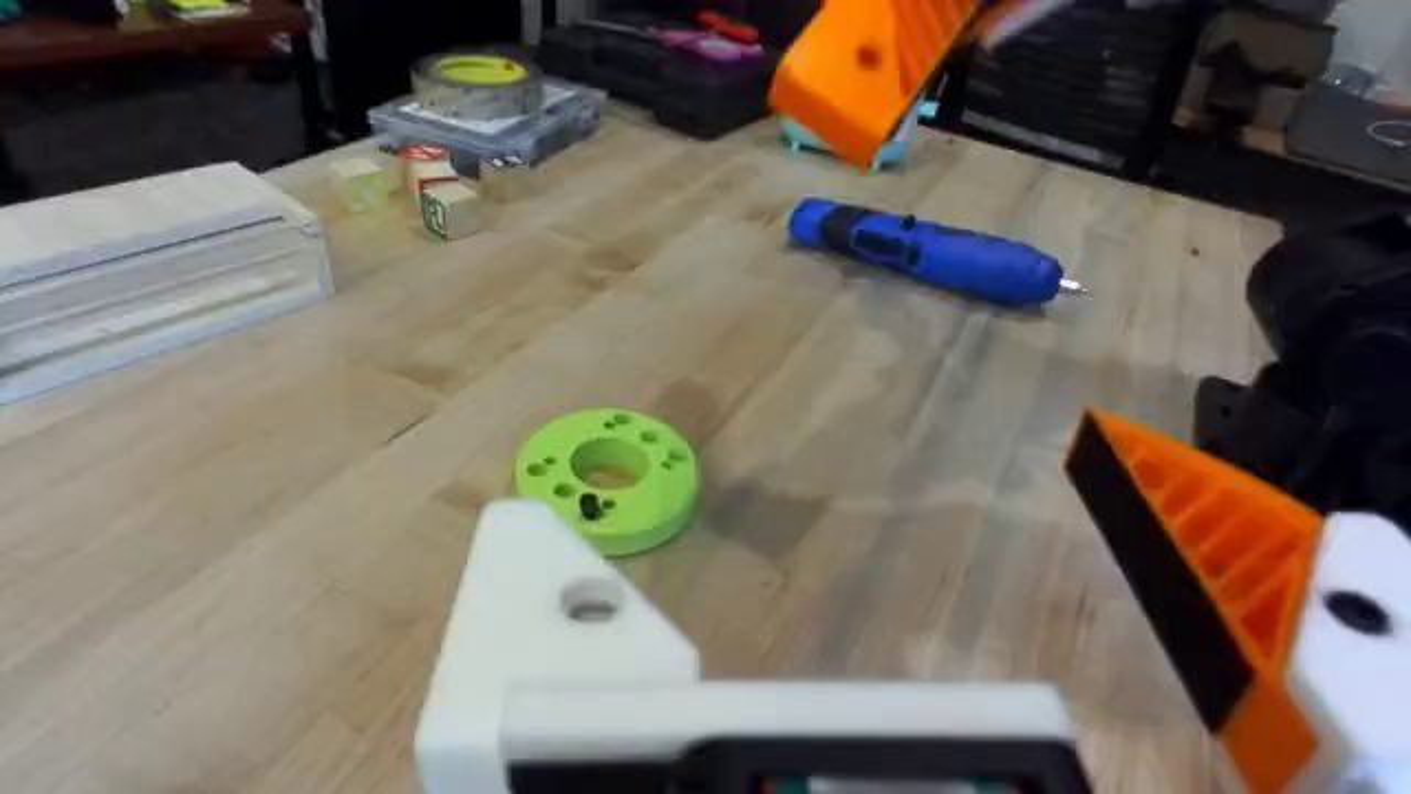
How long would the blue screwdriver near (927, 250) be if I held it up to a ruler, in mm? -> 228
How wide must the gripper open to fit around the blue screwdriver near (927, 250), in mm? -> 44
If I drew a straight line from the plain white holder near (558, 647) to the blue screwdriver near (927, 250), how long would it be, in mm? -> 538
